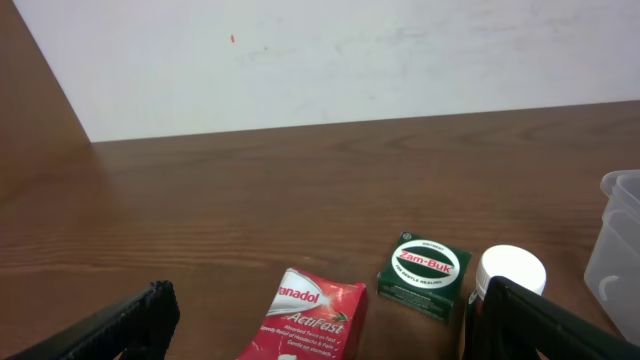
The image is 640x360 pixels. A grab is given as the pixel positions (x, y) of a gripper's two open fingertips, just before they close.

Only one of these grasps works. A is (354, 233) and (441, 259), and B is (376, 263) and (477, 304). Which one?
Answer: B

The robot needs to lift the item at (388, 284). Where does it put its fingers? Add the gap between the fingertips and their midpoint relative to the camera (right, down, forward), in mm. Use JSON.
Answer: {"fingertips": [[381, 260], [476, 296]], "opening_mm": 85, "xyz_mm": [92, 85, 287]}

